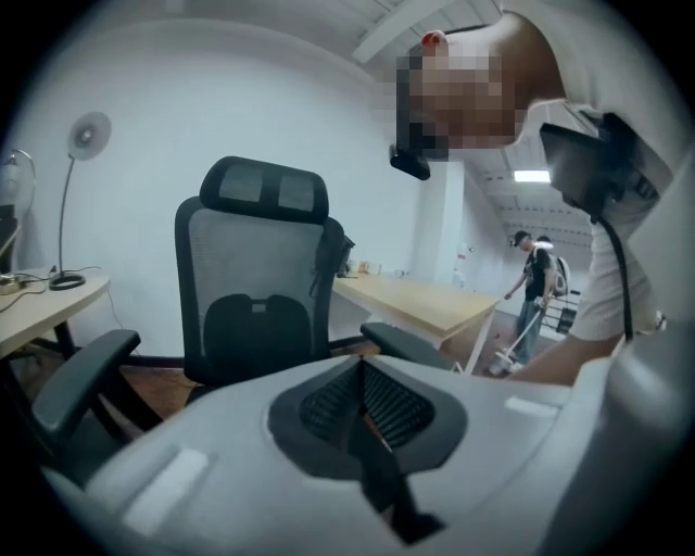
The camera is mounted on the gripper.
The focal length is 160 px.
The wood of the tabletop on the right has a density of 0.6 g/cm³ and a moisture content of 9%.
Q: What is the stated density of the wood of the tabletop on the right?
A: 0.6 g/cm³
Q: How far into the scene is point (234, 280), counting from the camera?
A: Around 35.5 cm.
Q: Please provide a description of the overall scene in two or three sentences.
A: The wide-angle view shows an indoor workspace with white walls, light wood-topped tables and a black mesh-backed office chair. A person in a light-coloured top, wearing a device on the head, leans in from the upper right. In the background, another person in a dark top and a cap holds a long-handled cleaning tool to the floor.
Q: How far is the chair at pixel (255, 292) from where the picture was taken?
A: Around 38.3 cm.
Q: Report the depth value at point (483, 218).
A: Around 266.8 cm.
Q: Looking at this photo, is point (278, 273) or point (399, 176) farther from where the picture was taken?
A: Point (399, 176).
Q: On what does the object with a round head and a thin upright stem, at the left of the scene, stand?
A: It stands on the light wood-topped table at the left.
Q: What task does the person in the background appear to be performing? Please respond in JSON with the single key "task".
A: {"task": "cleaning the floor"}
